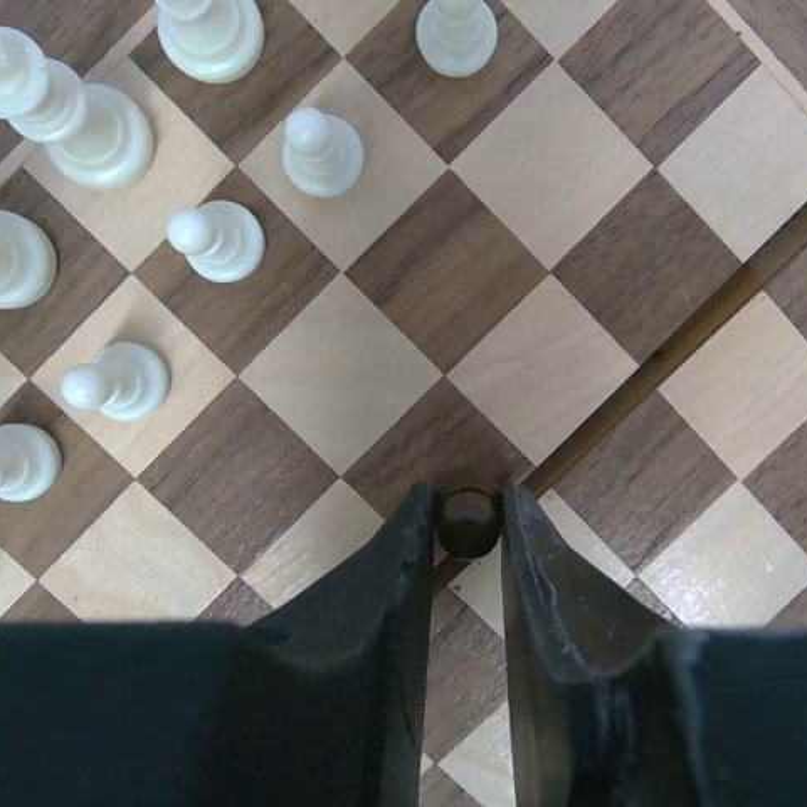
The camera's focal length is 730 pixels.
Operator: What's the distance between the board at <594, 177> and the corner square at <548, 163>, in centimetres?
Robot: Straight line: 1.0 cm.
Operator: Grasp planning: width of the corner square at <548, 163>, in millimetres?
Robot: Roughly 30 mm.
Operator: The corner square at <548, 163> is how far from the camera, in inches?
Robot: 5.9 in or so.
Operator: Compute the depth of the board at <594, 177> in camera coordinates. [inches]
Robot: That's 5.9 in.
